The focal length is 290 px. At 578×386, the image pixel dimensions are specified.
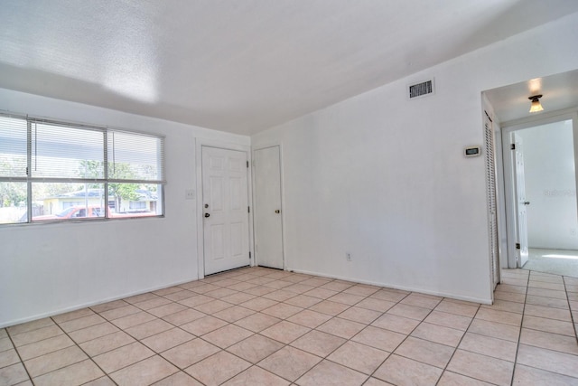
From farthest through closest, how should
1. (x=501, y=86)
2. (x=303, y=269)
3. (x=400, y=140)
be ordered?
(x=303, y=269) → (x=400, y=140) → (x=501, y=86)

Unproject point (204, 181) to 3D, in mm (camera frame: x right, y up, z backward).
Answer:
(-1289, 179, -4355)

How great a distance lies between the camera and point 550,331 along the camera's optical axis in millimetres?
2281

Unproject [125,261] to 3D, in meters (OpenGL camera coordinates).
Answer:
(-1.98, -0.83, -3.45)

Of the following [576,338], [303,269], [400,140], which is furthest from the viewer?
[303,269]

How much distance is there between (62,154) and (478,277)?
4.53 m

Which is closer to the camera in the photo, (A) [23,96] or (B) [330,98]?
(A) [23,96]

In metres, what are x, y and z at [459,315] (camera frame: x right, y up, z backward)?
(1.58, -1.13, -2.64)

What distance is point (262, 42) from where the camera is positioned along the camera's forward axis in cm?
231

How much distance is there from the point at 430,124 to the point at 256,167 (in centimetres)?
279

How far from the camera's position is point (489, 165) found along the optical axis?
3121 mm

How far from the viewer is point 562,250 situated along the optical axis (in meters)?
5.27

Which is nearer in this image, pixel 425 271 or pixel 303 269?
pixel 425 271

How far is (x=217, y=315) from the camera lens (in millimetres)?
2850

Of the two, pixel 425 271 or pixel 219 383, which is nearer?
pixel 219 383

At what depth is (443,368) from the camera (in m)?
1.84

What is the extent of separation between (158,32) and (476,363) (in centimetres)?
312

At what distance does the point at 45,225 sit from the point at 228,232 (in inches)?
90.6

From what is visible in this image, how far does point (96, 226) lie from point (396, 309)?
3382 millimetres

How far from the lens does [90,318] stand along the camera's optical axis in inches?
112

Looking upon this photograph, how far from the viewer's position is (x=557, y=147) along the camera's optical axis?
5.48 metres

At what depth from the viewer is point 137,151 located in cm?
365

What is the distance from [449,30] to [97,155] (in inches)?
150
